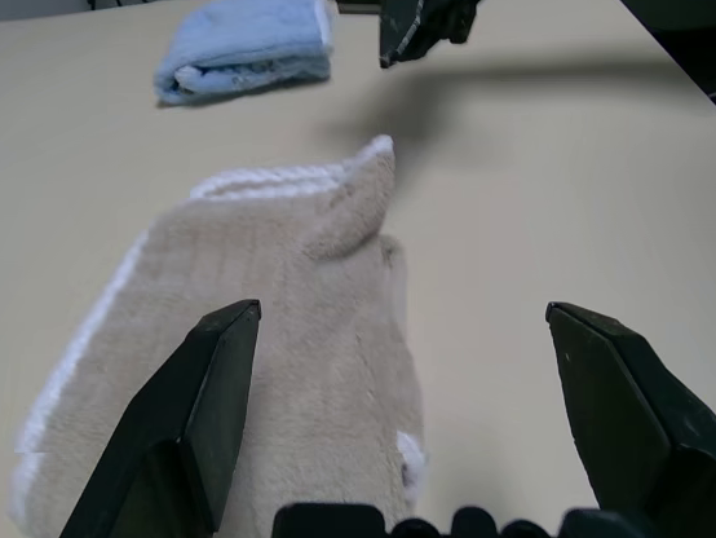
I'd like the distance from the camera to pixel (83,521).
2.4 inches
I'd like the distance from the camera to pixel (487,175).
11.9 inches
I'd like the distance from the camera to pixel (584,300).
9.0 inches
I'd like the distance from the camera to pixel (693,353).
8.0 inches
I'd like the distance from the camera to pixel (142,65).
19.6 inches
